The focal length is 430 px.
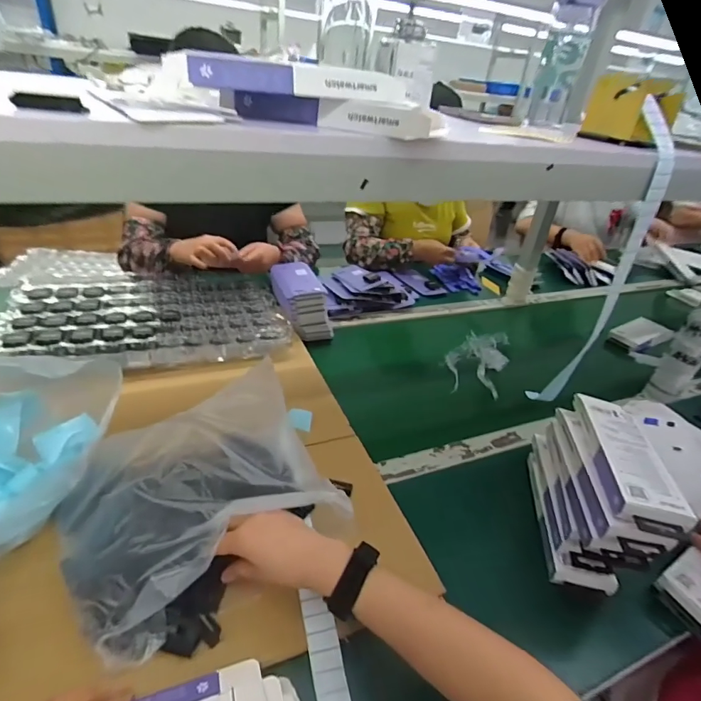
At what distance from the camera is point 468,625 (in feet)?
1.22

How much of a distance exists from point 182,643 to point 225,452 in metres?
0.19

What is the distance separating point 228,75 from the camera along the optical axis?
0.37m

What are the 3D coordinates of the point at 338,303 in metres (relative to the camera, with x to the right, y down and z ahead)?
(-0.030, -0.115, 1.062)

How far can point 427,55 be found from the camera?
1.591 feet

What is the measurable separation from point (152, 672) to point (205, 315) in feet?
2.07

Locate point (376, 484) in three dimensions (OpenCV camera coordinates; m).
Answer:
(0.037, 0.190, 0.617)

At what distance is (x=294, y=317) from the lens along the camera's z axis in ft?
3.03

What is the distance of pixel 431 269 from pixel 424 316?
0.31 metres

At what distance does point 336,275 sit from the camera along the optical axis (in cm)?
117.1

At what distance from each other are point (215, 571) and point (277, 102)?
0.48 meters

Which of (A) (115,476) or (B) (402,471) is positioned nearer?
(A) (115,476)

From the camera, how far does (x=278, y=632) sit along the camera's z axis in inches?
17.43

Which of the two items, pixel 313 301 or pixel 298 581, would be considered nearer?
pixel 298 581

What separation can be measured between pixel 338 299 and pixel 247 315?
24.0cm

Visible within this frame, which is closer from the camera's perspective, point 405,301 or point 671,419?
point 671,419

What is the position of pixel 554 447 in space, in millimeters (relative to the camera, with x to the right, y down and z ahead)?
(282, 134, 600)

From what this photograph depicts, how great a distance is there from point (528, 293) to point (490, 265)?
0.26 m

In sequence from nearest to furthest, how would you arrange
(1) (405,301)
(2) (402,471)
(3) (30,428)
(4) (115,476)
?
(4) (115,476), (3) (30,428), (2) (402,471), (1) (405,301)

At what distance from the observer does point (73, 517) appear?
485 mm

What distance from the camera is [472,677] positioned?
0.36 metres

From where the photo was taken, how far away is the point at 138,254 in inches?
41.25

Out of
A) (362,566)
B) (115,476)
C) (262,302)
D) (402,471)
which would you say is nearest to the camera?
(362,566)
